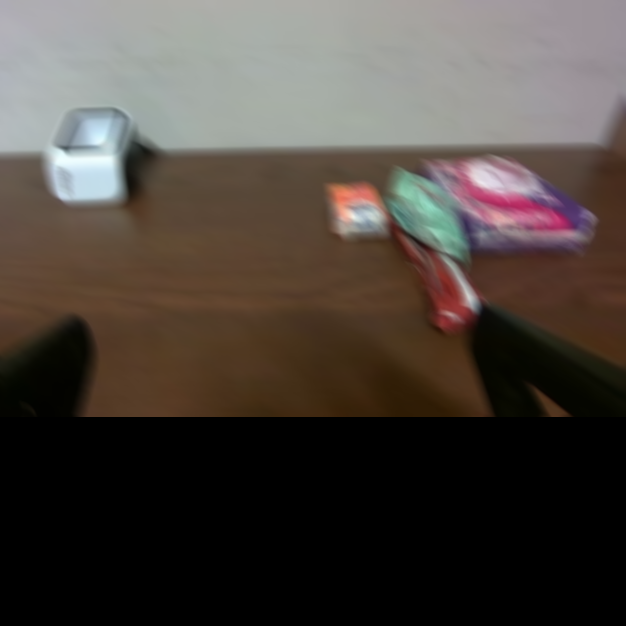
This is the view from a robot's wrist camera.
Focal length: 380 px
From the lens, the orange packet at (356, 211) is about 0.398 metres away.
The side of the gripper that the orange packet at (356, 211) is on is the right.
